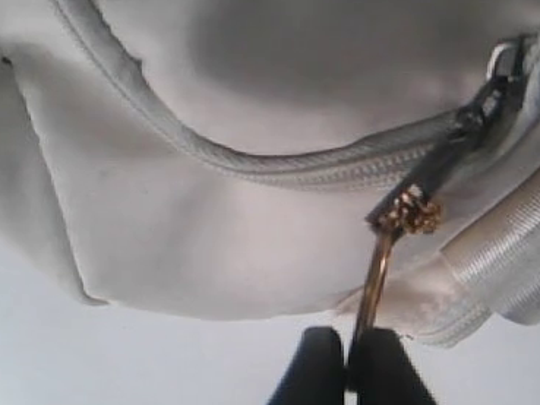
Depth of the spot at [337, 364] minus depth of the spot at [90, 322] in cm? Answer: -29.9 centimeters
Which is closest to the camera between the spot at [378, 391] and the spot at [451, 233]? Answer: the spot at [378, 391]
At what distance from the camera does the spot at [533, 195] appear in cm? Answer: 18.1 centimeters
